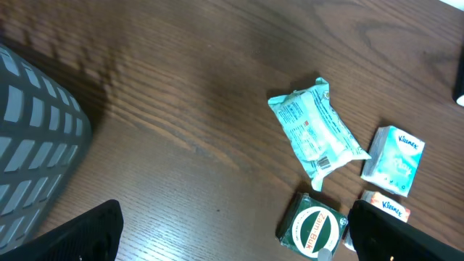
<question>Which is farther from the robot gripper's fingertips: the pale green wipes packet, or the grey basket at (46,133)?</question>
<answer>pale green wipes packet</answer>
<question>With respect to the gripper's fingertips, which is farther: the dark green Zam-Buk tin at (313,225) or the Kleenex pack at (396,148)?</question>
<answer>Kleenex pack</answer>
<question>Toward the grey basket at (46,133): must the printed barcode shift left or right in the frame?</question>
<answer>left</answer>
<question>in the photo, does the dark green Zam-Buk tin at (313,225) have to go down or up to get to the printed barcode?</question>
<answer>up</answer>
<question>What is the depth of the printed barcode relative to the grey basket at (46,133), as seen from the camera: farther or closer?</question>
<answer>farther</answer>
